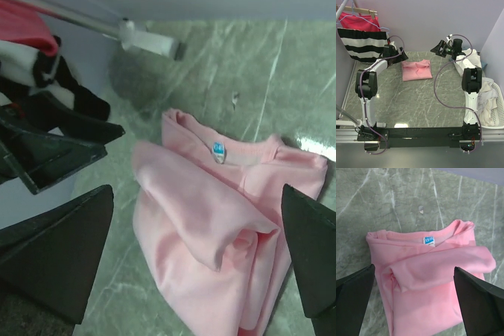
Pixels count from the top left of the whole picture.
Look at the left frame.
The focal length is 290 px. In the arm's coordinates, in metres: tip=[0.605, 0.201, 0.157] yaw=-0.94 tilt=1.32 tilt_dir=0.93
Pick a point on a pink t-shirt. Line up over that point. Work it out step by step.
Pink t-shirt: at (211, 225)
Going straight down, the gripper lands at: (329, 212)
Gap right in the picture ~ -0.070 m
Gap up in the picture ~ -0.009 m
Picture right, in the arm's axes = (cos(yaw), sin(yaw)) = (cos(-0.94), sin(-0.94)) = (0.590, -0.808)
Picture up, in the arm's axes = (-sin(yaw), cos(yaw)) = (0.808, 0.590)
Move = gap right * picture right + gap up * picture up = -0.070 * (0.590, -0.808) + (-0.009) * (0.808, 0.590) = (-0.049, 0.051) m
Goal = tip + move = (0.605, 0.201) + (-0.049, 0.051) = (0.556, 0.252) m
Distance to move = sqrt((-0.049)**2 + 0.051**2) = 0.071 m
Already lined up (within 0.02 m)? 0.071 >= 0.02, so no
